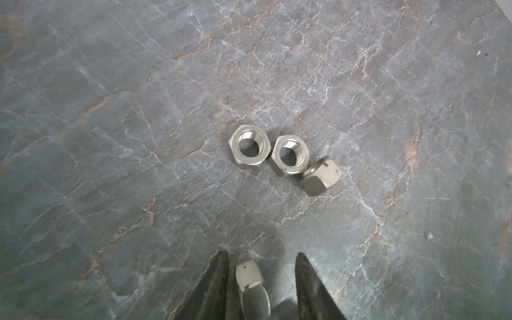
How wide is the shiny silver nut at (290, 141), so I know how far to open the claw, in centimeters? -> 2.3 centimeters
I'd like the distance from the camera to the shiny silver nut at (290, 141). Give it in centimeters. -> 11.3 centimeters
